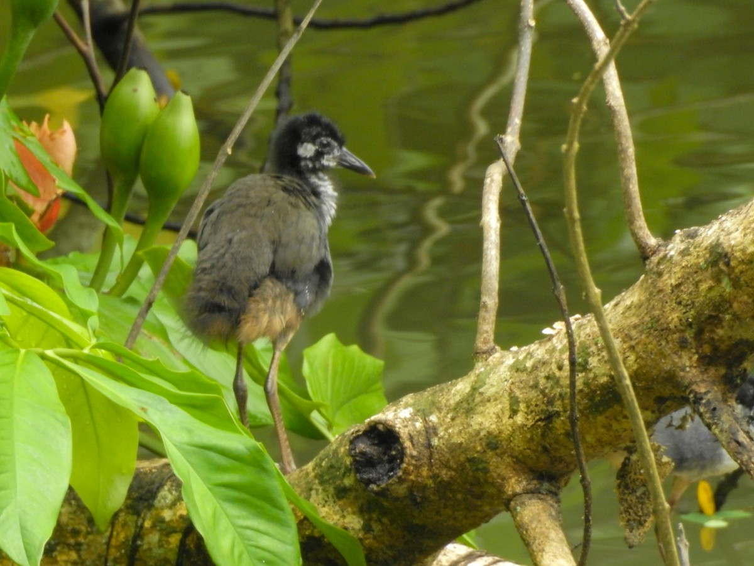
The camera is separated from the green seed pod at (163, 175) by 78 centimetres.
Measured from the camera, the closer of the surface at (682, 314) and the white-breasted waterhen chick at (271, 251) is the surface at (682, 314).
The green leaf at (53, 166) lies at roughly 78 centimetres from the camera.
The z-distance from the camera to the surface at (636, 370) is 60 centimetres.
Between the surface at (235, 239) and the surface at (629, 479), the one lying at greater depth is the surface at (235, 239).
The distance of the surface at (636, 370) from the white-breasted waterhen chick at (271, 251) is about 32 centimetres.
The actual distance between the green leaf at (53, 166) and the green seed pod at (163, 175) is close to 6 centimetres.
